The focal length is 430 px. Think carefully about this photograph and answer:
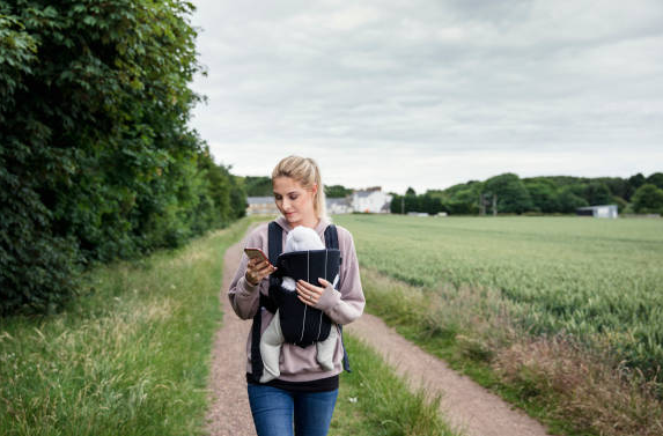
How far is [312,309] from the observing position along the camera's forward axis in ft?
6.38

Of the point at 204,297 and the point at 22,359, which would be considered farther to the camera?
the point at 204,297

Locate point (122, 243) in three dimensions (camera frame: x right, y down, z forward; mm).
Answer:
(-6256, 765, 12737)

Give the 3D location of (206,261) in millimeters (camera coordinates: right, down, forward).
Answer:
(-4745, 1676, 16173)

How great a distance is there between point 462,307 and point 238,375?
4.89m

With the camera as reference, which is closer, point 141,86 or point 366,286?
point 141,86

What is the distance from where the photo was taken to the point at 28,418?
3.24 m

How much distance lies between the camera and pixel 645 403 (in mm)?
4442

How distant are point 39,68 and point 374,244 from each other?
22.3 metres

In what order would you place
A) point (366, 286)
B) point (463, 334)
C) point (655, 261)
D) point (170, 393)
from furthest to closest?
point (655, 261), point (366, 286), point (463, 334), point (170, 393)

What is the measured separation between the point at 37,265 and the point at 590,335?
784 centimetres

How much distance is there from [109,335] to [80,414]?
2339 millimetres

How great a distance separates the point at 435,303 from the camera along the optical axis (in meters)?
9.20

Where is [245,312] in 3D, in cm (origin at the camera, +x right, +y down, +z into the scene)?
(-43, 48, 213)

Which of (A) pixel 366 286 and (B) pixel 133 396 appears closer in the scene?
(B) pixel 133 396

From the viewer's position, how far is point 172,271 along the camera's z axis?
12.2m

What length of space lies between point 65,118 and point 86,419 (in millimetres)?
4443

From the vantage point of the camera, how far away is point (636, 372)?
18.0 feet

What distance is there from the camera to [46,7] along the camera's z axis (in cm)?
526

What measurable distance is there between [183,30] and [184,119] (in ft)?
9.51

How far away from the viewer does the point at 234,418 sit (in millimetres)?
4692

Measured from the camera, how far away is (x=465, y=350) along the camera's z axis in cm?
716

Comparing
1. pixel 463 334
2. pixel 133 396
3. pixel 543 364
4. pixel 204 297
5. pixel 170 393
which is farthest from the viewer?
pixel 204 297
